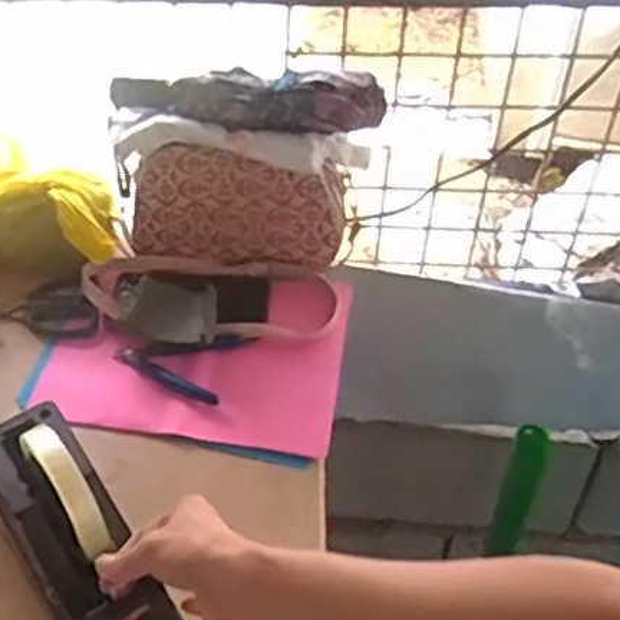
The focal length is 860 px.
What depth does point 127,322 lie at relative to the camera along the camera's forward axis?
0.840 m

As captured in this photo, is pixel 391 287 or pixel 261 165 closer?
pixel 261 165

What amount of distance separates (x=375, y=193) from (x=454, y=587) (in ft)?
2.001

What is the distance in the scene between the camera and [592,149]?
3.235 feet

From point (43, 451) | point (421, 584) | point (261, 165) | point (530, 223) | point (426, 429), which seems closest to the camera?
point (421, 584)

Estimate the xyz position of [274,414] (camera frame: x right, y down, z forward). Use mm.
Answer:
(-34, 96, 800)

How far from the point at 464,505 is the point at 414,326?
1.087ft

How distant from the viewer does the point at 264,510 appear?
73.7 cm

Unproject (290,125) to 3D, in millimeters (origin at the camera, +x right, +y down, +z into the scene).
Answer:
(-20, -184, 849)

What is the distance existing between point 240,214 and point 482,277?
0.359m

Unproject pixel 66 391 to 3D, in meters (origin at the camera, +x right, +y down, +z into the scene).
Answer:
(-0.235, 0.079, 0.808)

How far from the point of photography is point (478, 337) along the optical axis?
115.3cm

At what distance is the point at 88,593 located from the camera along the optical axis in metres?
0.593

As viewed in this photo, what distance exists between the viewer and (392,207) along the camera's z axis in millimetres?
1024

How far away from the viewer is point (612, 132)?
0.971 meters

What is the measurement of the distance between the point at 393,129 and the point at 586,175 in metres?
0.235

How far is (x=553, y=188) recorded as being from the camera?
1.027 m

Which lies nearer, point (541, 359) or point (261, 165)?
point (261, 165)

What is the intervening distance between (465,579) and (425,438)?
0.811 m

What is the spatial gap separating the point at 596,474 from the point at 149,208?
30.94 inches

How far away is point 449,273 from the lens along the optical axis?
3.630 ft

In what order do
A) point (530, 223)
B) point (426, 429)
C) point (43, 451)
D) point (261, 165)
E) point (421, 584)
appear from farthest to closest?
point (426, 429), point (530, 223), point (261, 165), point (43, 451), point (421, 584)

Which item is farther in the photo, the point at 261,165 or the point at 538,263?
the point at 538,263
